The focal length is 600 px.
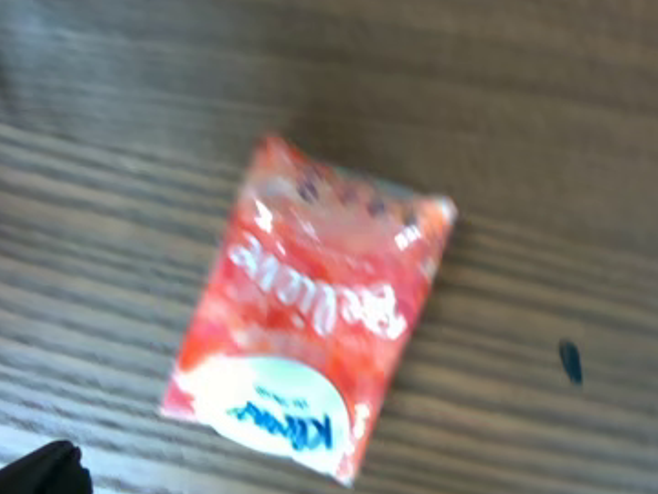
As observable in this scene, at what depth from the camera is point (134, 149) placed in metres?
0.171

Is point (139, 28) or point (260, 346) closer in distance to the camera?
point (260, 346)

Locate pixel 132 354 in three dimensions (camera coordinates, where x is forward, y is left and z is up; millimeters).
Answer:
(172, 55, -30)

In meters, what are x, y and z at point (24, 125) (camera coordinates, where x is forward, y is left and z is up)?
(0.172, 0.083, 0.033)

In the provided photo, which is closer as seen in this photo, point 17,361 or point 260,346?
point 260,346

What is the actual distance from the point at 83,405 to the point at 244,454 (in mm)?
47

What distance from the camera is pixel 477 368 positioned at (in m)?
0.169

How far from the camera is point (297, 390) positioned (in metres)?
0.138

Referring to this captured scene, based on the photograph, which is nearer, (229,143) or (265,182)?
(265,182)

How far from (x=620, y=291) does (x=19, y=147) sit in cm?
17.6

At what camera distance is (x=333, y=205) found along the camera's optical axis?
13.7 cm

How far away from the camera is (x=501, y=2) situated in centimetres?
16.7

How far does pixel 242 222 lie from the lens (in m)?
0.139

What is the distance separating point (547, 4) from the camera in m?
0.167

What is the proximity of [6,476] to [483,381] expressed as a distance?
12.4 centimetres

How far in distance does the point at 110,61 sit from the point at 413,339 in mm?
115

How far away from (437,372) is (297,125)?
0.267 feet

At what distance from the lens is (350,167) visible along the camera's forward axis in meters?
0.169

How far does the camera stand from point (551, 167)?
0.168 metres

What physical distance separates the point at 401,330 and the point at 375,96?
6.9 cm

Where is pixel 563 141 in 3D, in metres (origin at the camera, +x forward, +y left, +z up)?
(0.167, -0.068, 0.031)
